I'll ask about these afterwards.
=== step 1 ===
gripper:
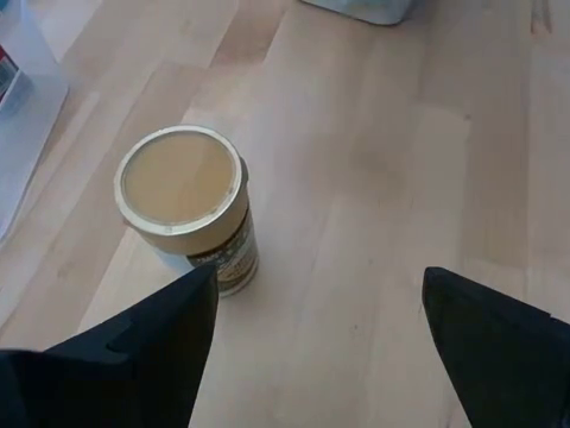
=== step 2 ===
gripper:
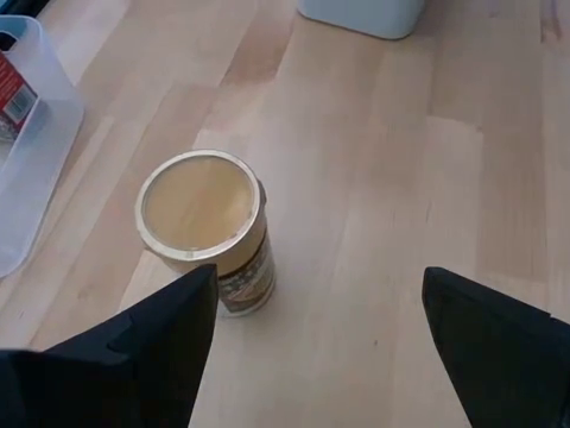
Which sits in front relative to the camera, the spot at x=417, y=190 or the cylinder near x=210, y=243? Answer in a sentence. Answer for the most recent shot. It's the cylinder near x=210, y=243.
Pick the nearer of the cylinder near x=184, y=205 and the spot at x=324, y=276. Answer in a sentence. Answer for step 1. Pretty sure it's the cylinder near x=184, y=205.
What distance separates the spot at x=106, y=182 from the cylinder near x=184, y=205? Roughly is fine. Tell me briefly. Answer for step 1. 16 cm
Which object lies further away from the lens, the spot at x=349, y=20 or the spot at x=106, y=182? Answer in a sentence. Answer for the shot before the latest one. I think the spot at x=349, y=20.
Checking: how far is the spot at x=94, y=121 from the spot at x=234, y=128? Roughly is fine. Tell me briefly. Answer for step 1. Around 12 cm.
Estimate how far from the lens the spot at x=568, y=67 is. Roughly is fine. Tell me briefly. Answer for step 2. 35 cm or so.
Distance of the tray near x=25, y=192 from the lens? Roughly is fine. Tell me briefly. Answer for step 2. Depth: 28 cm.
